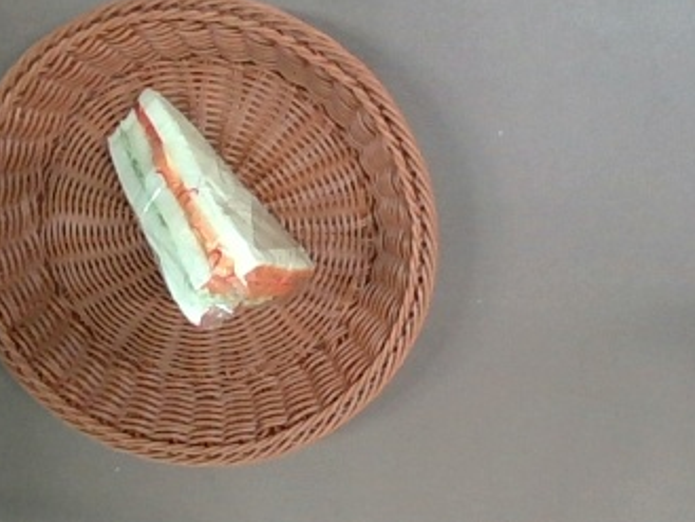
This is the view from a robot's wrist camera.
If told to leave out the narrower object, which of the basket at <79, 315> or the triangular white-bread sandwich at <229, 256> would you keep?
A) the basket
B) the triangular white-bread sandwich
A
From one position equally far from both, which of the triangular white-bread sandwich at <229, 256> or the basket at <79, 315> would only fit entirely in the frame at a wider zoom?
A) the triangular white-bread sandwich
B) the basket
B
